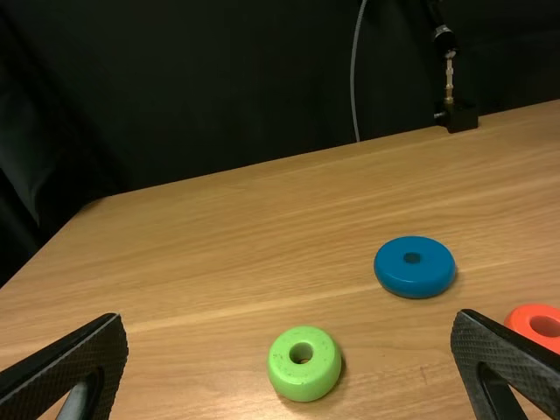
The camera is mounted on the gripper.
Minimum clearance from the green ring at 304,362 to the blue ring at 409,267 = 0.071 m
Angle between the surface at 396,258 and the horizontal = 2°
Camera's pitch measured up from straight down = 61°
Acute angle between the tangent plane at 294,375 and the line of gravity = 86°
